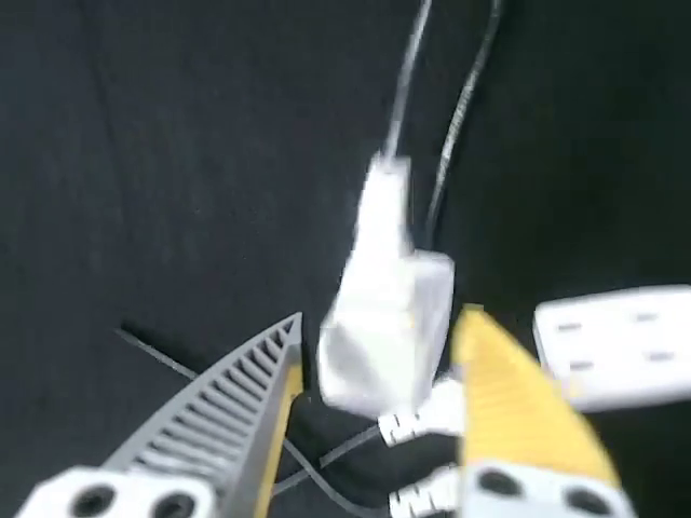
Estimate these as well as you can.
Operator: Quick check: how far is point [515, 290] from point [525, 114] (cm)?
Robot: around 6.4 cm
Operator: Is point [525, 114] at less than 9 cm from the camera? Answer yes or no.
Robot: no
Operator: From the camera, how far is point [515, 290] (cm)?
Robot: around 17.3 cm
